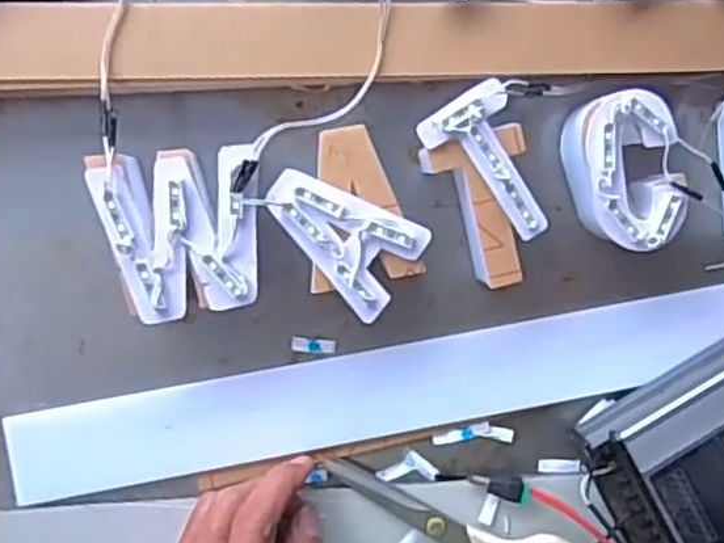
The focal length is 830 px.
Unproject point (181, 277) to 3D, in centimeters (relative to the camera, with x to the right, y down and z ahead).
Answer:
(-9.1, 0.2, 43.3)

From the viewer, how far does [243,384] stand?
0.484m

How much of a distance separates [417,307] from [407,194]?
66 mm

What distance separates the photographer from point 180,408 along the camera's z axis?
1.568 ft

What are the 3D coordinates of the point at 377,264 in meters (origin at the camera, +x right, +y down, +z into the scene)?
(0.009, -0.005, 0.441)

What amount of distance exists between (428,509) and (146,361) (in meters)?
0.181

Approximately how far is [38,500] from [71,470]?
0.082ft

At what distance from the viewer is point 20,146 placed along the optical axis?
46.5 cm

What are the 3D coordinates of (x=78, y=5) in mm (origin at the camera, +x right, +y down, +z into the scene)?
(-144, -137, 427)

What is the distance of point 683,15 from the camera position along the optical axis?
0.445m

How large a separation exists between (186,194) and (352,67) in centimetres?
11.1

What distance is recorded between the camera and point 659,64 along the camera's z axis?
448 millimetres

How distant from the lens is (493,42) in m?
0.447

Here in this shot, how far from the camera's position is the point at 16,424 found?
47.3cm

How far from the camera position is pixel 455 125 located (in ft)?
1.407

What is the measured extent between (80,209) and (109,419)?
0.116 metres

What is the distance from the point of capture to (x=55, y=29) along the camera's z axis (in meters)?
0.430
